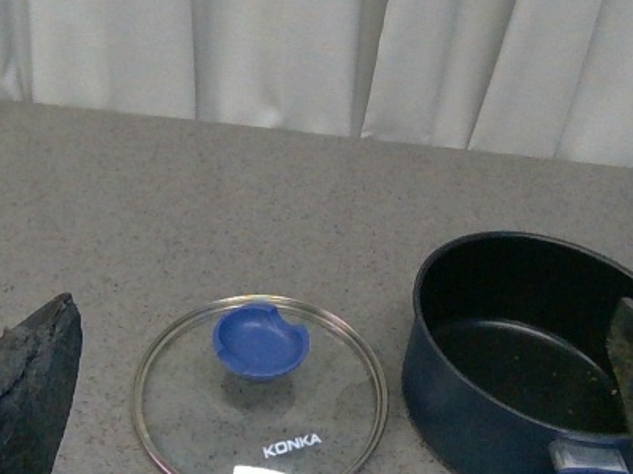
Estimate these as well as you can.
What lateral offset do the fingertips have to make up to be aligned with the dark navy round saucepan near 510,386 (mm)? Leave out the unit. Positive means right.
149

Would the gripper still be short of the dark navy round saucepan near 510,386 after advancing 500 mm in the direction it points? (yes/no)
no

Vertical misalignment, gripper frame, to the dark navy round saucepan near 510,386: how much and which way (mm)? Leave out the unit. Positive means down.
263

